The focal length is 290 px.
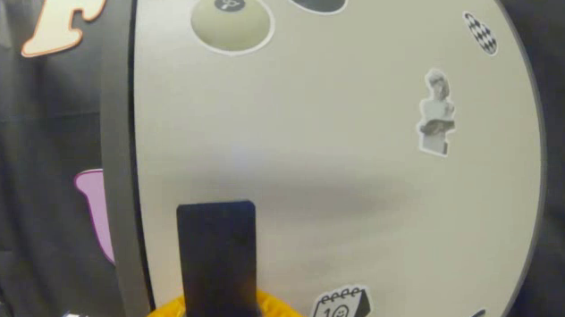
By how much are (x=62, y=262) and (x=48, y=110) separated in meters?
0.270

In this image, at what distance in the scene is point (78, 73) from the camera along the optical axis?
0.320m

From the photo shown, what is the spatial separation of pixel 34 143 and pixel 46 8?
0.252 meters

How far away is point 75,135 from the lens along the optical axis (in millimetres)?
334

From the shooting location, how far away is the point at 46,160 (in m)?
0.320

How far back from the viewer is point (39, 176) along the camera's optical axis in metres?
0.316

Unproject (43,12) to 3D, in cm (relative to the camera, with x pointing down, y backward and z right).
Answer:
(-27.7, -28.1, -34.5)

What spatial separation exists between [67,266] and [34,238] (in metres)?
0.074

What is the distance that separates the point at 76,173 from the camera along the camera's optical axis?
33.8 cm

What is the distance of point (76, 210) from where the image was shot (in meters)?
0.339

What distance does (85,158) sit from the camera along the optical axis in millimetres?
344

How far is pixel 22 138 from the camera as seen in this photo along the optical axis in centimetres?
30.2

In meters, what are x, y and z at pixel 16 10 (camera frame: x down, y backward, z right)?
(-0.306, -0.266, -0.412)

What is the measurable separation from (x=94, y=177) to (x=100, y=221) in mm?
77
